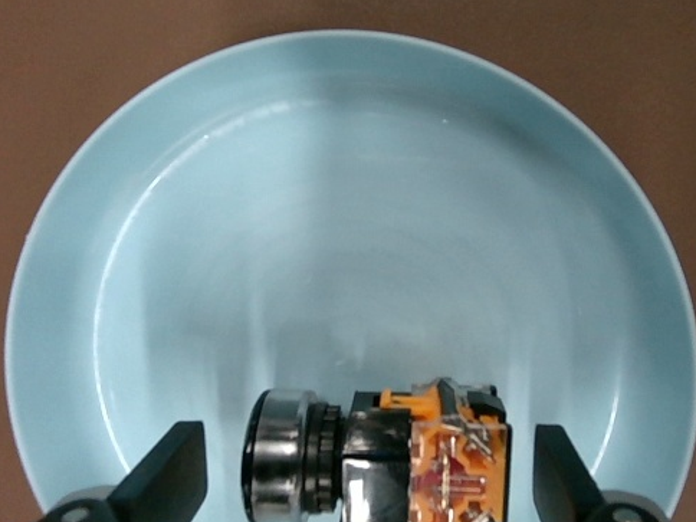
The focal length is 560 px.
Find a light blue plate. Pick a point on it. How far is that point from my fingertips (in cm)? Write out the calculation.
Where the fingertips would meet: at (369, 455), depth ≈ 16.4 cm
Light blue plate: at (331, 213), depth ≈ 15.9 cm
Forward = object depth − fingertip depth = 15.9 − 16.4 = -0.5 cm
Right of the fingertips ≈ -1.0 cm
Down from the fingertips ≈ -7.1 cm
Distance = √(forward² + right² + down²) = √((-0.5)² + (-1.0)² + (-7.1)²) = 7.2 cm
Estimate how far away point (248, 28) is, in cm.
16.1
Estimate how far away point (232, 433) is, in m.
0.169
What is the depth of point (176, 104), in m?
0.150
